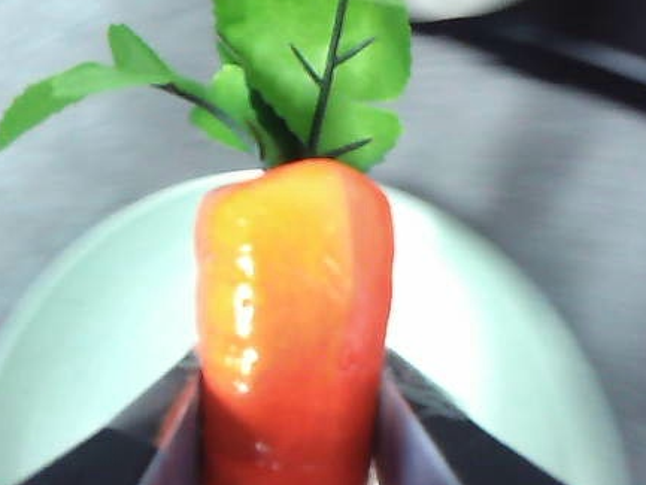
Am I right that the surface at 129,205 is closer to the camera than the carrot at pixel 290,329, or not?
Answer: No
